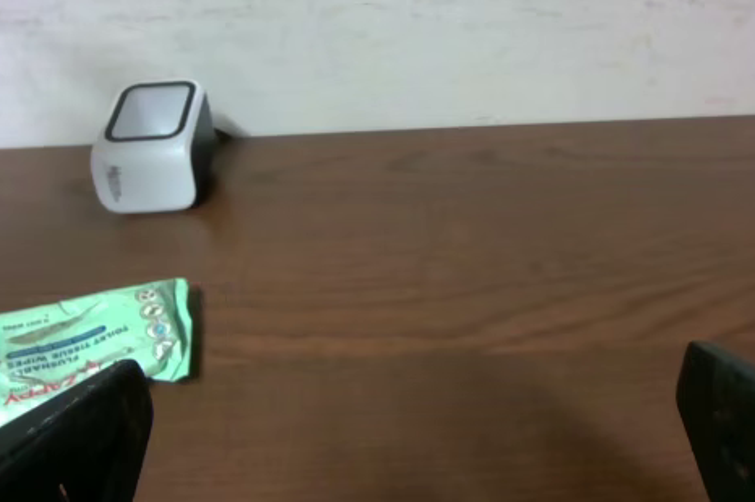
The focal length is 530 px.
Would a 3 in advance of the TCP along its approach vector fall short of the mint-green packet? yes
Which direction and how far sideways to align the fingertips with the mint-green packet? Estimate: 8.1 in to the left.
